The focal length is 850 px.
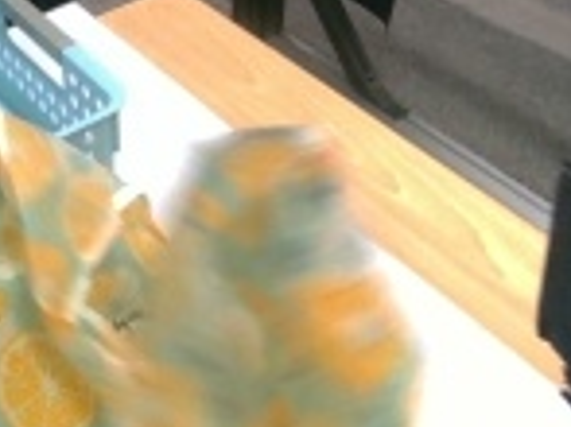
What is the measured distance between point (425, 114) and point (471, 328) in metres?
1.175

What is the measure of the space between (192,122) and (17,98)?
118 mm

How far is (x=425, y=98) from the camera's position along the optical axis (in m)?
1.614

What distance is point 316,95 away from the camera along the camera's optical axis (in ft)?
2.016

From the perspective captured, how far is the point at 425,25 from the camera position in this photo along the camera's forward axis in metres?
1.778

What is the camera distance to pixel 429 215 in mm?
534

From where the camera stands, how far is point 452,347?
0.436 m

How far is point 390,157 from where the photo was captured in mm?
569

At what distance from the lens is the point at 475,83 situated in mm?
1649

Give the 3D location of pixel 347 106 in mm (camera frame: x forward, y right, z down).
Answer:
(605, 42, -76)

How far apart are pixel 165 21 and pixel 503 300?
352mm

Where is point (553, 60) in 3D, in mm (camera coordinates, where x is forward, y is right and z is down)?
(1709, 519, -303)

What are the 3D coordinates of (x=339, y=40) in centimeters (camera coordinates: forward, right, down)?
(155.9, 9.6, -31.9)

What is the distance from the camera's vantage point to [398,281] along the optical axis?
0.466 metres

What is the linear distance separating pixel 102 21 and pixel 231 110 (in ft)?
0.494

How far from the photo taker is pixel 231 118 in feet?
1.934
